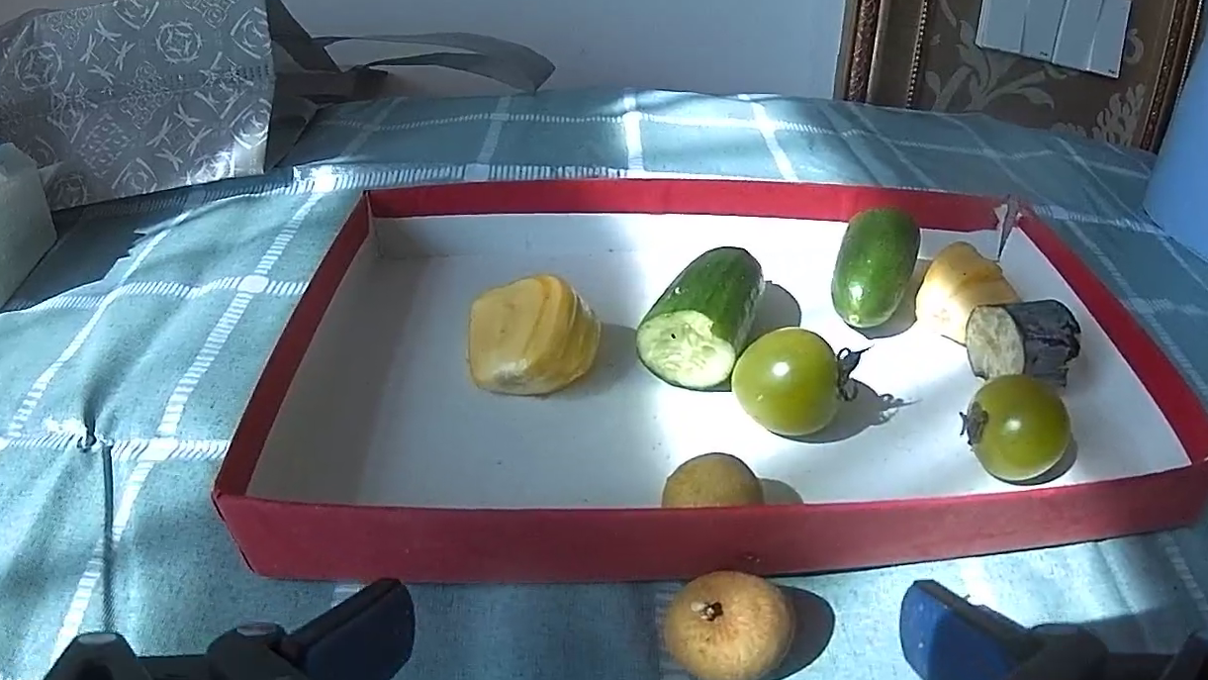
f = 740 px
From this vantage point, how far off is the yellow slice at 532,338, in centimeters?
I'd say 23 cm.
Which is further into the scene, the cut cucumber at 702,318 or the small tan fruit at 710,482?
The cut cucumber is more distant.
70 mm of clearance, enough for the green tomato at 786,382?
yes
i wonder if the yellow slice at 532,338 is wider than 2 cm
yes
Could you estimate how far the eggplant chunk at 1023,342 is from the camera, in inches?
It's roughly 10 in from the lens.
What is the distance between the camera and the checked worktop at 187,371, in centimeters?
About 25 cm.
